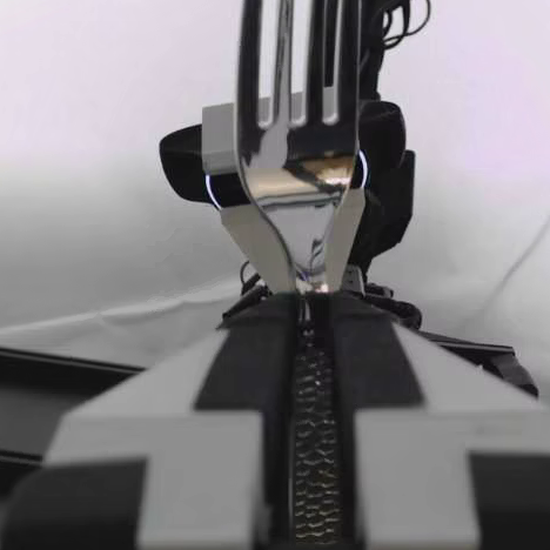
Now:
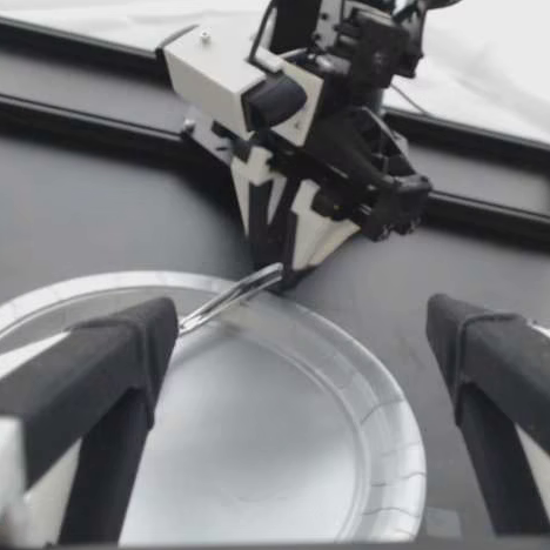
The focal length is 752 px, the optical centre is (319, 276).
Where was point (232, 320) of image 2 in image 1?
out of view
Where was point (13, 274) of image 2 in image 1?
out of view
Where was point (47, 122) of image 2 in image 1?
[6, 474]
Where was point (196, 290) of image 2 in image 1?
out of view
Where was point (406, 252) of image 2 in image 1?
out of view
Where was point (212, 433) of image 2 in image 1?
out of view
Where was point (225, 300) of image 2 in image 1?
out of view
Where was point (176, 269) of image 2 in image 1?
out of view
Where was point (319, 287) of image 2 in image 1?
out of view
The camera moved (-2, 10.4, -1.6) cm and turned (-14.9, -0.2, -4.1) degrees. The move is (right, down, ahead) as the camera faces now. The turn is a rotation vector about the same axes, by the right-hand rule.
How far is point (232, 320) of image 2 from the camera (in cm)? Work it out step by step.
Match in image 1: out of view, so can't triangulate
Depth by eye ≈ 44.1 cm
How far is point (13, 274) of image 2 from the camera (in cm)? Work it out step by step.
Match in image 1: out of view, so can't triangulate
Depth by eye ≈ 43.9 cm
